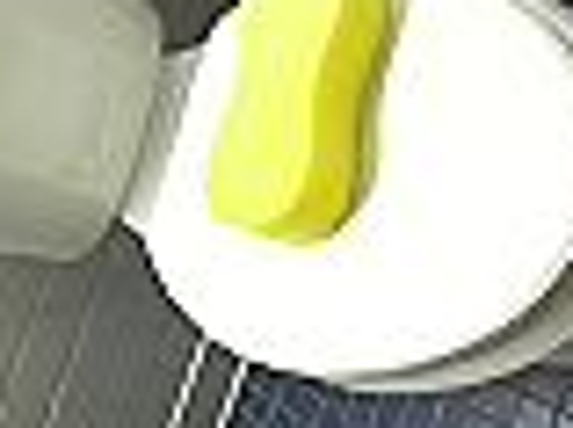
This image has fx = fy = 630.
Prompt: I want to know how far the lid at column 475, row 192 is from the camera.
Response: About 43.1 cm.

Prompt: How far does the surface at column 446, row 3 lie from the point of view of this shot?
Response: About 49.2 cm.

Prompt: Looking at this photo, is the surface at column 170, row 264 or the surface at column 460, row 315 farther from where the picture was taken?
Response: The surface at column 170, row 264.

Prompt: Along the viewing direction, how far away is the surface at column 525, row 25?
Response: About 43.7 cm.

Prompt: Would you say the surface at column 39, row 155 sits under 200 cm away from the camera?
Response: Yes.

Prompt: Which one is deeper in the image, the surface at column 417, row 293 or the surface at column 90, row 402?
Response: The surface at column 90, row 402.

Prompt: In the actual world, the lid at column 475, row 192 is how far from the surface at column 90, row 402?
Response: About 83.6 cm.

